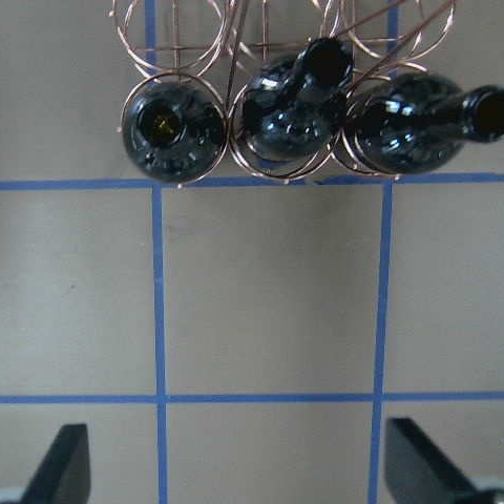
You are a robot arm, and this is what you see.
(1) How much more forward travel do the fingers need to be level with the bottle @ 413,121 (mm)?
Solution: Approx. 166 mm.
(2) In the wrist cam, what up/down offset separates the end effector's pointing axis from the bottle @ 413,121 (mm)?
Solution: 129 mm up.
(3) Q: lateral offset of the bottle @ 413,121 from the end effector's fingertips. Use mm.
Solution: 127 mm to the right.
